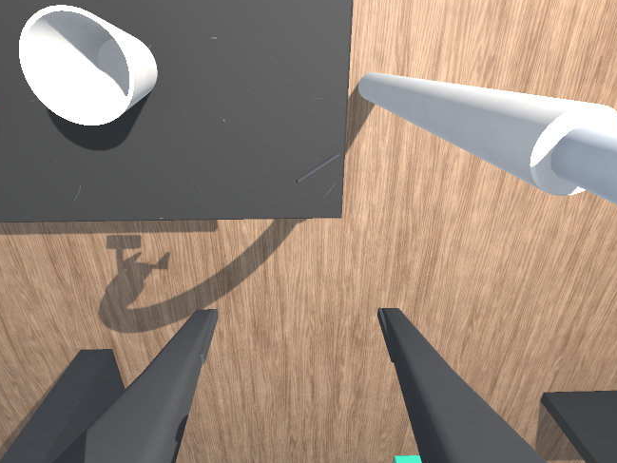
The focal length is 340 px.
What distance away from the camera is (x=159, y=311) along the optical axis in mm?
1571

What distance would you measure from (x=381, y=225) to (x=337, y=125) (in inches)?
44.51

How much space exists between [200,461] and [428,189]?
2.068 meters

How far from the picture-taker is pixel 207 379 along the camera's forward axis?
5.857ft

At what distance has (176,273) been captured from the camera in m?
1.482

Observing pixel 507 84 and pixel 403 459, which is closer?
pixel 507 84

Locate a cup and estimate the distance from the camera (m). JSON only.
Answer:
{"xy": [84, 65], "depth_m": 0.275}

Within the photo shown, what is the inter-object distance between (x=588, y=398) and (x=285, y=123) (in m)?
2.416

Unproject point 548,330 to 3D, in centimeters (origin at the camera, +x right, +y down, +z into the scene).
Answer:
(118.3, 48.7, 173.2)

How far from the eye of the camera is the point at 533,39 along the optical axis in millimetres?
1133

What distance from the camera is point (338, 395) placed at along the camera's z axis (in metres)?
1.881

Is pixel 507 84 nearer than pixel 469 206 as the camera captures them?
Yes

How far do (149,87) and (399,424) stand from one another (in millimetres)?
2226

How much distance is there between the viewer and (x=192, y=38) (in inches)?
11.38

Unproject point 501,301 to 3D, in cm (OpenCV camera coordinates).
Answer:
(90.5, 32.8, 163.6)

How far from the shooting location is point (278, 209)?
36.6cm

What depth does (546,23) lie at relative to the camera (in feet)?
3.652

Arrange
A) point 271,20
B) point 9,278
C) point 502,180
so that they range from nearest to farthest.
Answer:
point 271,20, point 502,180, point 9,278
